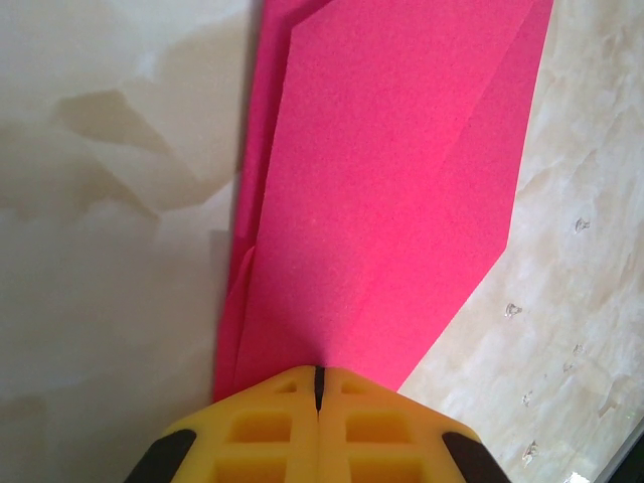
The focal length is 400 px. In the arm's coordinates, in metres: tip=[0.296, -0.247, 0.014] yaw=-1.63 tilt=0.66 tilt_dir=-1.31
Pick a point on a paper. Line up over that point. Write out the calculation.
Paper: pixel (383, 211)
Spot straight below the gripper: (312, 384)
Gap right in the image ≈ 0.018 m
Gap up in the image ≈ 0.040 m
Image right, in the arm's axes = (cos(yaw), sin(yaw)) = (cos(-1.63), sin(-1.63)) = (-0.059, -0.998)
Image up, in the arm's axes = (-sin(yaw), cos(yaw)) = (0.998, -0.059)
Move = gap right × image right + gap up × image up = 0.018 × (-0.059, -0.998) + 0.040 × (0.998, -0.059) = (0.039, -0.020) m
Goal = tip + move = (0.296, -0.247) + (0.039, -0.020) = (0.335, -0.267) m
Distance to move = √(0.039² + (-0.020)²) = 0.044 m
Lined up before moving (within 0.02 m)? 0.044 ≥ 0.02, so no
